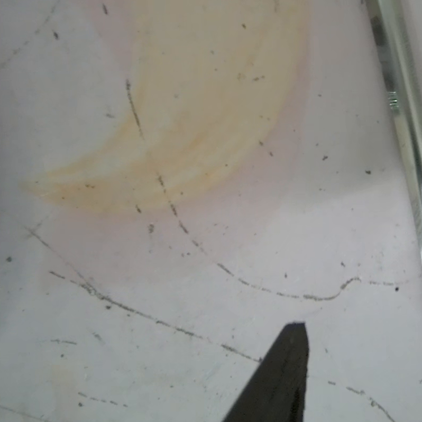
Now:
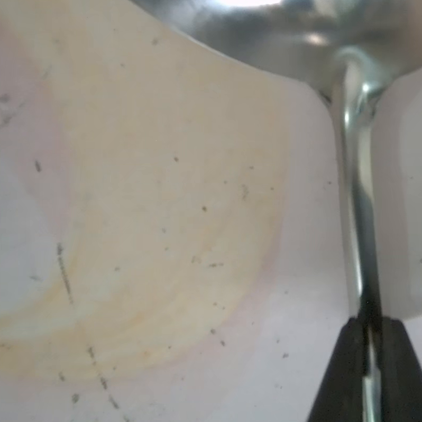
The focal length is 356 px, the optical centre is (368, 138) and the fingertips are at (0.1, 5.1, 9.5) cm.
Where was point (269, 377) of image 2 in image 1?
[313, 181]
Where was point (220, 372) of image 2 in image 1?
[270, 182]
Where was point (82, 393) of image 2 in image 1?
[156, 223]
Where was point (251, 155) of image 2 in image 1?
out of view
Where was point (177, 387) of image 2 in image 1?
[236, 204]
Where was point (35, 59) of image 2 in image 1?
out of view
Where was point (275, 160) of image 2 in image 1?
out of view
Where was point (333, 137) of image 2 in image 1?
out of view
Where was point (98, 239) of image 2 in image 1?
[159, 70]
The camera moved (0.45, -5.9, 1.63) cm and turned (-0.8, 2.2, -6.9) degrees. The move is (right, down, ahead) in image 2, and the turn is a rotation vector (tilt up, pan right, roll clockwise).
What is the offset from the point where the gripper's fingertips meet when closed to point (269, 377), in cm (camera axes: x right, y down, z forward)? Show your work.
In image 1: (313, 181)
Lens distortion: small
With the camera's turn undone = (313, 181) rotated by (0.8, -2.2, 6.9) degrees = (295, 168)
Parallax in y = 168 - 377 = -209 px
Pixels from centre = 168 - 138 = 30 px
Depth = (focal length * move down - pixels from centre * move ahead) / parallax = (356 * (-5.9) - 30 * 1.63) / (-209) = (-2100.4 - 48.9) / (-209) = -2149.3 / (-209) = 10.3 cm
Right of the camera ~ -2.9 cm
Down from the camera ~ 6.5 cm
Offset = (right, down, depth) - fingertips = (-2.9, 6.5, 10.3) - (0.1, 5.1, 9.5) = (-3.0, 1.4, 0.8) cm
Between the fingers? maybe
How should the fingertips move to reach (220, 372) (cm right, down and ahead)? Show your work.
In image 1: (270, 182)
Lens distortion: small
With the camera's turn undone = (270, 182) rotated by (0.8, -2.2, 6.9) degrees = (251, 164)
Parallax in y = 164 - 372 = -208 px
Pixels from centre = 164 - 138 = 26 px
Depth = (focal length * move down - pixels from centre * move ahead) / parallax = (356 * (-5.9) - 26 * 1.63) / (-208) = (-2100.4 - 42.38) / (-208) = -2142.78 / (-208) = 10.3 cm
Right of the camera ~ -4.3 cm
Down from the camera ~ 6.3 cm
Offset = (right, down, depth) - fingertips = (-4.3, 6.3, 10.3) - (0.1, 5.1, 9.5) = (-4.4, 1.2, 0.8) cm
Between the fingers? maybe
